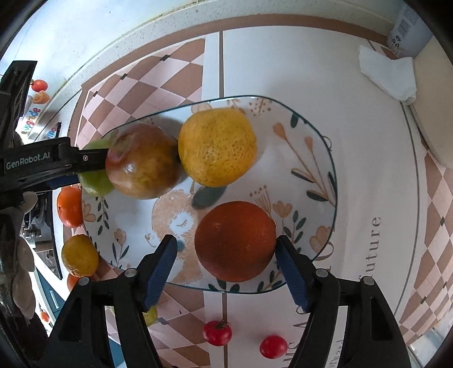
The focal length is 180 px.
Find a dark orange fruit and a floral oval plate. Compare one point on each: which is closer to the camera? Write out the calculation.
Dark orange fruit: pixel (235, 238), depth: about 8.7 cm
Floral oval plate: pixel (291, 179), depth: about 13.1 cm
Comparison: 8.7 < 13.1
Answer: dark orange fruit
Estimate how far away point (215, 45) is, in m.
0.164
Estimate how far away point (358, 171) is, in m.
0.125
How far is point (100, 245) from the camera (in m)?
0.165
